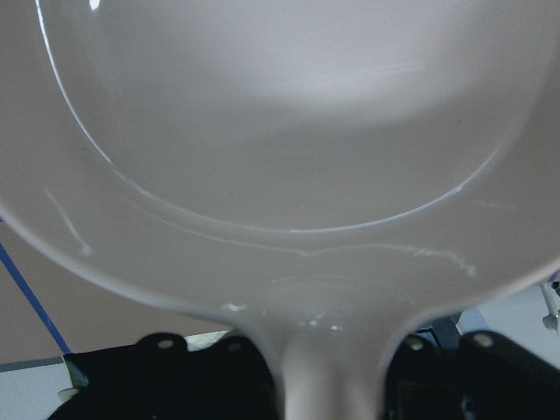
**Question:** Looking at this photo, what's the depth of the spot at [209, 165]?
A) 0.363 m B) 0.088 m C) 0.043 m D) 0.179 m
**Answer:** D

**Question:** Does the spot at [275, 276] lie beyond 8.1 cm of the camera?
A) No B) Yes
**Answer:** B

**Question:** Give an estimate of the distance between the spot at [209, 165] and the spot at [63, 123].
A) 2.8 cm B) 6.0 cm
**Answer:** B

